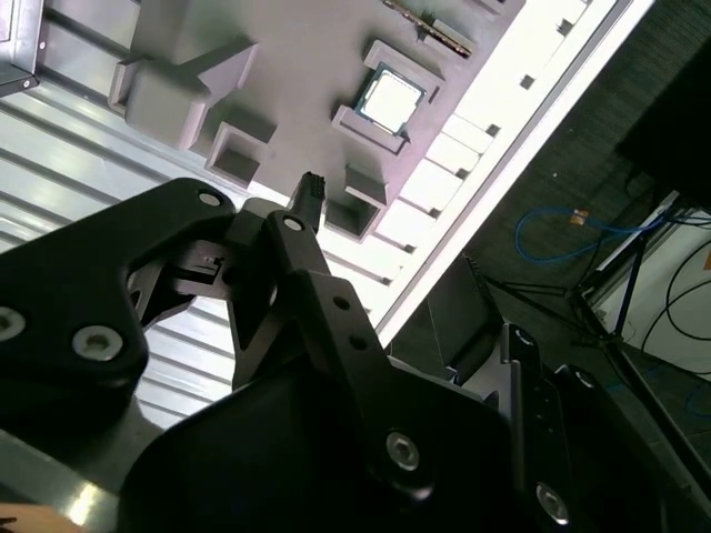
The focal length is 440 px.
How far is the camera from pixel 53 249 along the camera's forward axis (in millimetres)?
72

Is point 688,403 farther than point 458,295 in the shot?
Yes

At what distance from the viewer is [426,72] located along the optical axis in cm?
29.6

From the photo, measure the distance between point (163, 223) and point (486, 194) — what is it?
1.025ft

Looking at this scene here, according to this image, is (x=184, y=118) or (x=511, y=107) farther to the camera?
(x=511, y=107)

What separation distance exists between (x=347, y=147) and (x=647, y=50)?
1.102m

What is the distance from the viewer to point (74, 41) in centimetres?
30.2

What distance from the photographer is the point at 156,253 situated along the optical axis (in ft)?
0.279

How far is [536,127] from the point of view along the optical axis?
33.1cm

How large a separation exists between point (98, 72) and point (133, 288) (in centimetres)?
30.7

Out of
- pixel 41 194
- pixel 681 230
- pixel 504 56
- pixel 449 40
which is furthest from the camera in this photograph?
pixel 681 230

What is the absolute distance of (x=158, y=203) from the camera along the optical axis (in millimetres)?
96

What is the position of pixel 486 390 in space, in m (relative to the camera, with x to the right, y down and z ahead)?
(0.032, 0.031, 0.106)

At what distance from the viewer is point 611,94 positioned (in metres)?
1.113

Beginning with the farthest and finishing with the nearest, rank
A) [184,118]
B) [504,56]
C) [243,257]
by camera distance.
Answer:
1. [504,56]
2. [184,118]
3. [243,257]

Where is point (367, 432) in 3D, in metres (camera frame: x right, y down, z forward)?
(0.002, 0.025, 0.064)

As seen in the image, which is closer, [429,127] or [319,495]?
[319,495]

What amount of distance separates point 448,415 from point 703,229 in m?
1.430

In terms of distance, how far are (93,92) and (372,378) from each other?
1.136ft

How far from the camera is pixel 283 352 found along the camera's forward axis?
0.307 feet

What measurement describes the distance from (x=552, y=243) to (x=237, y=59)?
1.289m

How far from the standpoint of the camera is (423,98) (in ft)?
1.002

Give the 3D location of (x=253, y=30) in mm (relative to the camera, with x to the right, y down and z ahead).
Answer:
(-67, -156, 291)
